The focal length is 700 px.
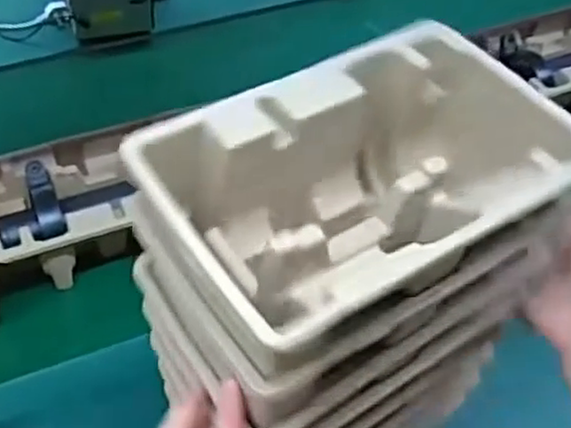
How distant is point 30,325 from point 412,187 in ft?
1.90

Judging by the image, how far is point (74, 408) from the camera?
0.79 m

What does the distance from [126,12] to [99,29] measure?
0.156ft

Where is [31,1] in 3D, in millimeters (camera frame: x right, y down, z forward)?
(-405, -340, 1085)

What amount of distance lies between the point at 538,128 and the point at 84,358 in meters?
0.58

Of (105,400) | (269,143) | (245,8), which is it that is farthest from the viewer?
(245,8)

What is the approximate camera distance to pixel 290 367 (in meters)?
0.33

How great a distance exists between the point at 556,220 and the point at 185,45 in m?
0.93

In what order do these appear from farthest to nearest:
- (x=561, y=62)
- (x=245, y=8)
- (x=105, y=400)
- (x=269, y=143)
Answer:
(x=245, y=8), (x=561, y=62), (x=105, y=400), (x=269, y=143)

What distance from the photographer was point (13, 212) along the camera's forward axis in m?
0.77

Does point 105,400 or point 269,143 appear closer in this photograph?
point 269,143

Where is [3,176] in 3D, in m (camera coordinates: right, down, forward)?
(-0.318, -0.042, 0.769)

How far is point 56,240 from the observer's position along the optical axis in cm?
72.0

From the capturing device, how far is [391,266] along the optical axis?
0.33m

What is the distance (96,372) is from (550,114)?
589 millimetres

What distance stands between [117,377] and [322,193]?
46.9cm

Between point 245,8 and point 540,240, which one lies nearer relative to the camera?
point 540,240

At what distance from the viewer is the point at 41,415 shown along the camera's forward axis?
0.77 meters

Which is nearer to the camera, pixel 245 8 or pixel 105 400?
pixel 105 400

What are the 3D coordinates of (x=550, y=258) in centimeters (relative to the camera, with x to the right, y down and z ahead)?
(16.4, 2.7, 45.5)

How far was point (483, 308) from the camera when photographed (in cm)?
45.4

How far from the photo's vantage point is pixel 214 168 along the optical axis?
383 mm

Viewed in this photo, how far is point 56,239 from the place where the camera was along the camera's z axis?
2.362 feet
